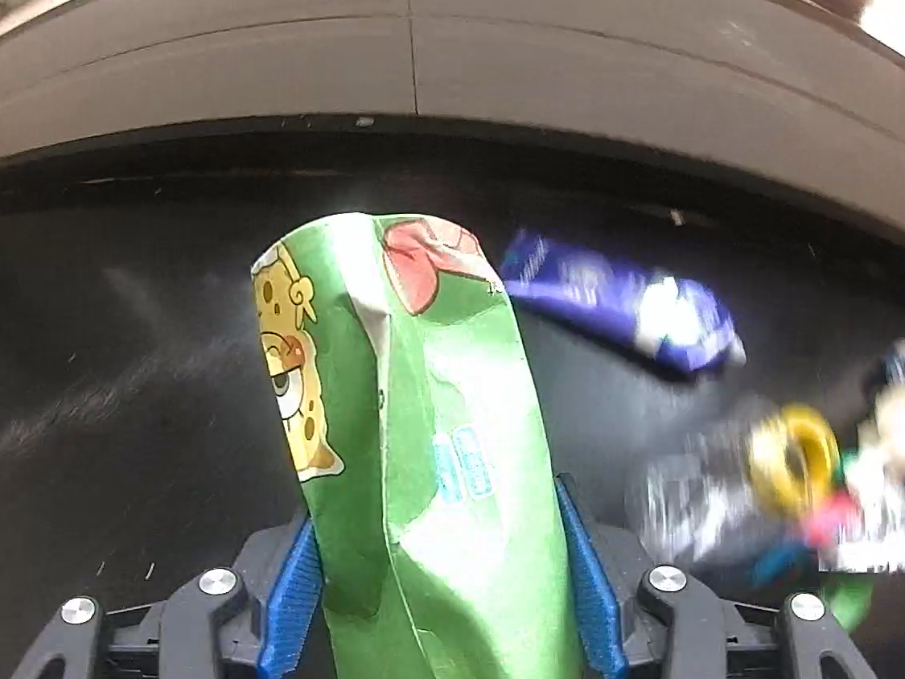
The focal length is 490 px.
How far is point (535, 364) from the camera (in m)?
0.25
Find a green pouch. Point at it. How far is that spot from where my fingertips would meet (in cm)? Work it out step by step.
Where the fingertips would meet: at (435, 491), depth: about 13.1 cm
Green pouch: at (397, 368), depth: about 9.1 cm
Ahead = object depth - fingertip depth = 9.1 - 13.1 = -4.0 cm
Right of the fingertips: about -0.7 cm
Down from the fingertips: about -3.4 cm
Total distance = sqrt(ahead^2 + right^2 + down^2) = sqrt((-4.0)^2 + (-0.7)^2 + (-3.4)^2) = 5.3 cm
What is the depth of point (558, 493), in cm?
10.7
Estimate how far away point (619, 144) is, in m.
0.27
